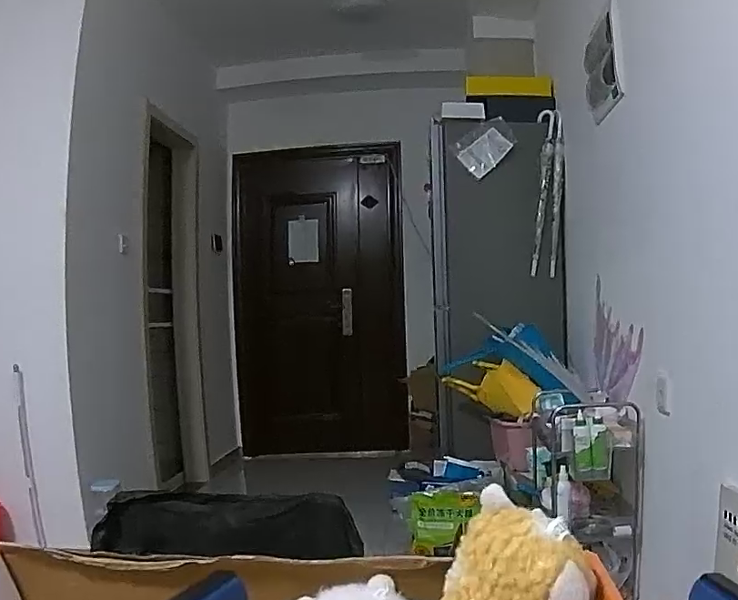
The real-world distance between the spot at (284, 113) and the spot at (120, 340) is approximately 2.3 m.
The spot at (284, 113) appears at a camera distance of 4.6 m.
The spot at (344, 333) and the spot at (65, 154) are 2.5 m apart.
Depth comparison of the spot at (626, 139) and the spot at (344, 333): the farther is the spot at (344, 333).
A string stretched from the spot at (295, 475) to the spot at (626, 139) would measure 3.0 m.
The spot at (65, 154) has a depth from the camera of 2.5 m.
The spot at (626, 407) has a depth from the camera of 1.7 m.
